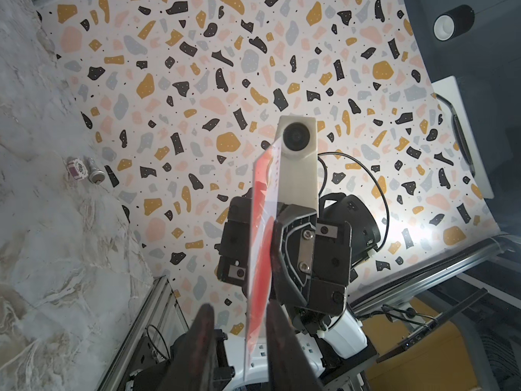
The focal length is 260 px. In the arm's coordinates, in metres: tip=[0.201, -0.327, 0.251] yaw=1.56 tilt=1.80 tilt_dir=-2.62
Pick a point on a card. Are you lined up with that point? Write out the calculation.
Card: at (261, 242)
Going straight down, the gripper lands: left of the image
Error right in the image ≈ -0.018 m (measured in the arm's xy plane; from this camera angle, the point appears right of the landing spot)
Error up in the image ≈ 0.017 m
Image right, in the arm's axes = (cos(yaw), sin(yaw)) = (cos(1.56), sin(1.56)) = (0.011, 1.000)
Image up, in the arm's axes = (-sin(yaw), cos(yaw)) = (-1.000, 0.011)
Move = error right × image right + error up × image up = -0.018 × (0.011, 1.000) + 0.017 × (-1.000, 0.011) = (-0.017, -0.018) m
New position = tip + move = (0.201, -0.327) + (-0.017, -0.018) = (0.184, -0.345) m
Length of the move = √((-0.017)² + (-0.018)²) = 0.025 m
Lined up (within 0.02 m)? 0.025 ≥ 0.02, so no
